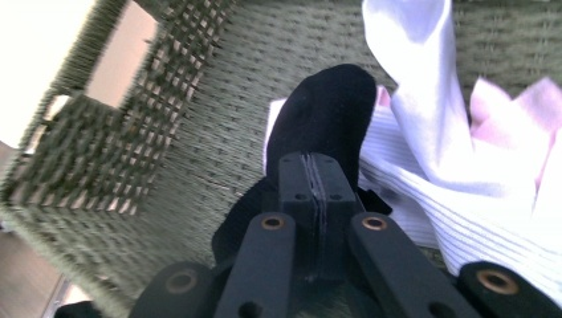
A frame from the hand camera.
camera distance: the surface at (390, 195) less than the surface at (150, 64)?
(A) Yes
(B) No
A
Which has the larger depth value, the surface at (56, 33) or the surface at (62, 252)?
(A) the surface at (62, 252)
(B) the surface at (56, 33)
B
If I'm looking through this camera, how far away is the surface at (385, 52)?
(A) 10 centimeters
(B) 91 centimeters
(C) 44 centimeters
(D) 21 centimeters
D
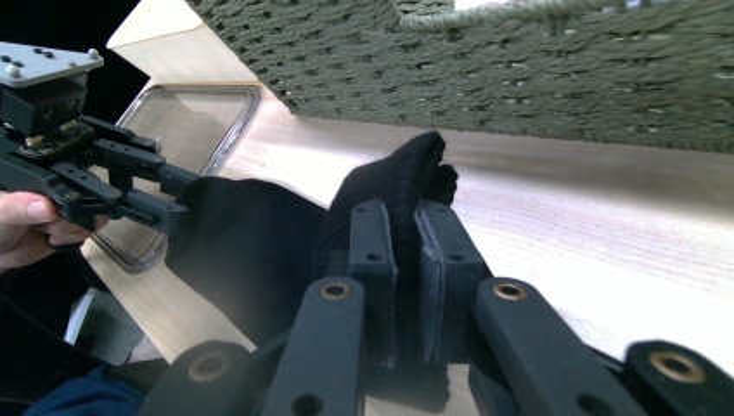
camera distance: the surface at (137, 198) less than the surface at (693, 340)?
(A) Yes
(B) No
B
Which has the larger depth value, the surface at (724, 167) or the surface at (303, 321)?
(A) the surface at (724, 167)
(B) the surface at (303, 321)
A
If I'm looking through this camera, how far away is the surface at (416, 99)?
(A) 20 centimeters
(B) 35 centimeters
A
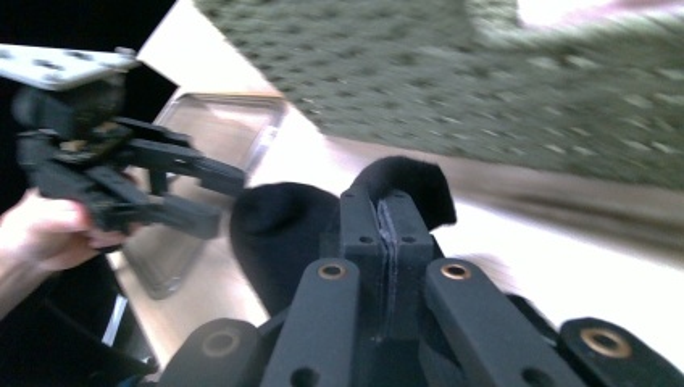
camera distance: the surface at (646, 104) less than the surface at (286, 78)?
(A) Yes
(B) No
A
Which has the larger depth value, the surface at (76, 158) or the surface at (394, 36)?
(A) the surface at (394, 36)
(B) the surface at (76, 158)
B
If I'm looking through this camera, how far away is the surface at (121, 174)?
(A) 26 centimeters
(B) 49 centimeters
A
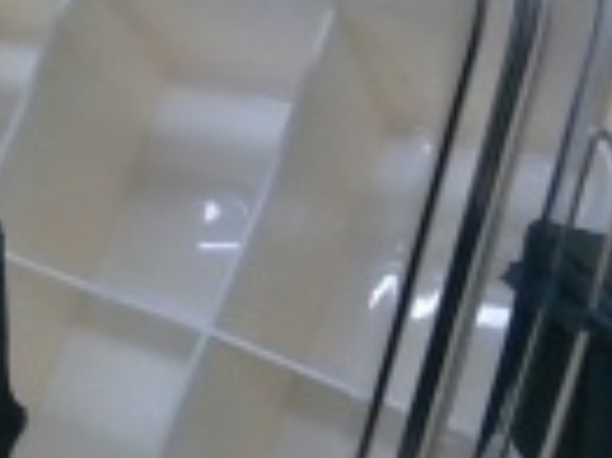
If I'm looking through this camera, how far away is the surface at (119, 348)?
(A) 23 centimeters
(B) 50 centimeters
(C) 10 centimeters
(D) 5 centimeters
A
